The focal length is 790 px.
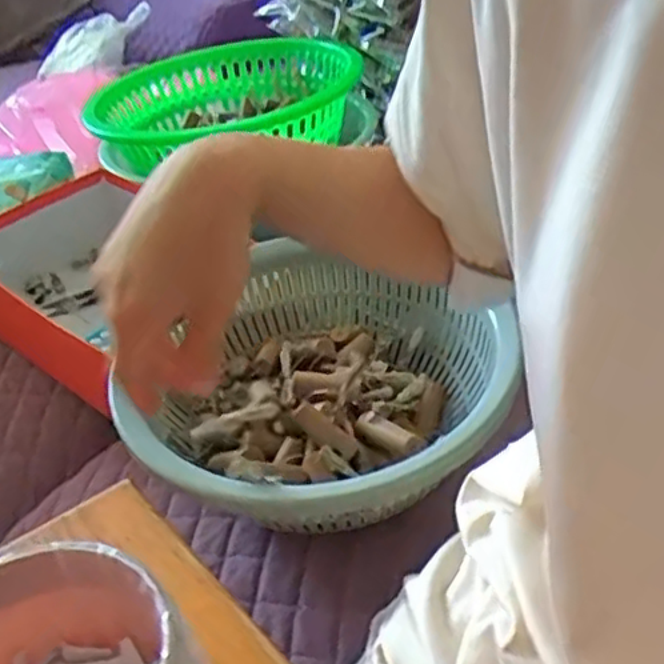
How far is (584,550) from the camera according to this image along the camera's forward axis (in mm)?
273

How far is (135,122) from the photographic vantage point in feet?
3.157

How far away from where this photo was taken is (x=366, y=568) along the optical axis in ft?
1.755

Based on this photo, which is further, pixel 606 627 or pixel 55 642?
pixel 55 642

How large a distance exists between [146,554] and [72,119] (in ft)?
2.489

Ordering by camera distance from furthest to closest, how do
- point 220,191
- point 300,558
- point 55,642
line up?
point 300,558 → point 55,642 → point 220,191

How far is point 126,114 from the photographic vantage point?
3.106 ft

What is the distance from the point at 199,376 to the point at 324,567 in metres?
0.227

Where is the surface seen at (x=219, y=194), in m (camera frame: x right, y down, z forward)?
(-0.048, -0.059, 0.335)

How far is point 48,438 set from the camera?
2.350ft

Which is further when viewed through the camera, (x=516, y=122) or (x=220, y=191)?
(x=220, y=191)

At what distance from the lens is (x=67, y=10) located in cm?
161.8

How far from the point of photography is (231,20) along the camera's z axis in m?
1.547

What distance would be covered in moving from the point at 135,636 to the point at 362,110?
0.696 metres

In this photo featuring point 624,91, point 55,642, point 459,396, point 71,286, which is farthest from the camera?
point 71,286

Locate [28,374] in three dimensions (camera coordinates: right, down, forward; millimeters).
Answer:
(-292, 40, 757)

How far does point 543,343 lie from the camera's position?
0.272m

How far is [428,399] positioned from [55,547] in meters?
0.333

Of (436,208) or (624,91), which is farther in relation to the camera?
(436,208)

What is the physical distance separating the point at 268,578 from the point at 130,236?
293 millimetres

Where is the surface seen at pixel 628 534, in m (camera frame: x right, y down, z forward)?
(0.100, 0.068, 0.266)

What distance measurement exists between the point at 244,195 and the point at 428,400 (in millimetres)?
313

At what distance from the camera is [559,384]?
0.265 meters
